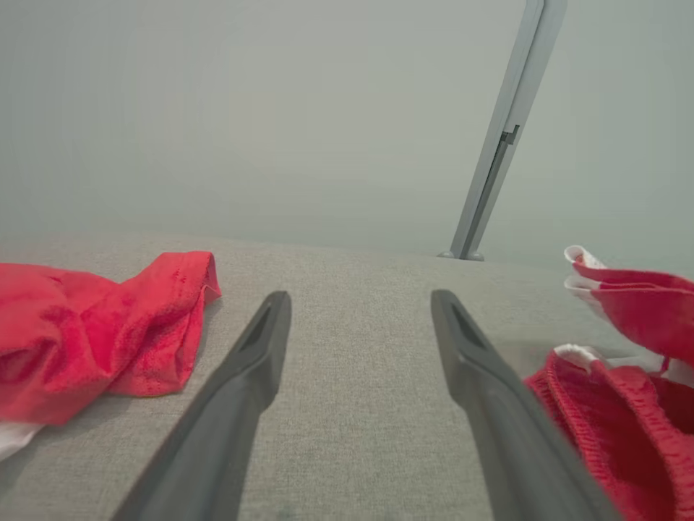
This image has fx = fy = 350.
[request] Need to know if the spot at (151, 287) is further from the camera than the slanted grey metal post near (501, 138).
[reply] nope
